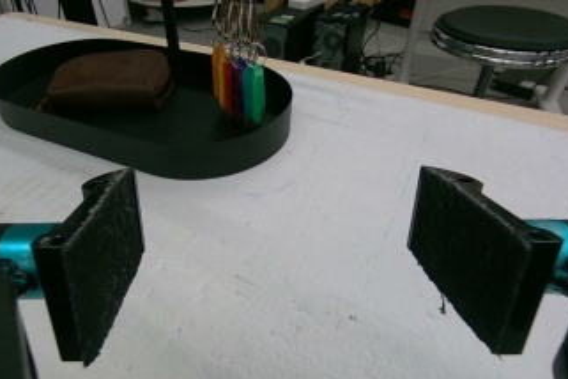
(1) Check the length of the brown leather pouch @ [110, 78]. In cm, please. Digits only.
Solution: 10.7
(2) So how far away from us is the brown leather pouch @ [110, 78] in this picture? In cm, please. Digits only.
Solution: 34.8
